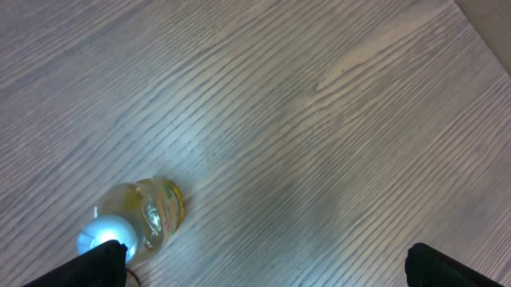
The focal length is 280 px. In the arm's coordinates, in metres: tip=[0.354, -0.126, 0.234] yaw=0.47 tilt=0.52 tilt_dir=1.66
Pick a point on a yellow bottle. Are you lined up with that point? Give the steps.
Yellow bottle: at (138, 215)
Where the gripper would land: (231, 193)
Gap right in the picture ≈ -0.068 m
Gap up in the picture ≈ 0.000 m
Picture right, in the arm's axes = (cos(yaw), sin(yaw)) = (cos(0.47), sin(0.47)) = (0.892, 0.453)
Picture up, in the arm's axes = (-sin(yaw), cos(yaw)) = (-0.453, 0.892)
Move = gap right * picture right + gap up * picture up = -0.068 * (0.892, 0.453) + 0.000 * (-0.453, 0.892) = (-0.061, -0.031) m
Goal = tip + move = (0.354, -0.126) + (-0.061, -0.031) = (0.293, -0.157) m
Length of the move = sqrt((-0.061)^2 + (-0.031)^2) = 0.068 m
Lined up (within 0.02 m)? 0.068 >= 0.02, so no
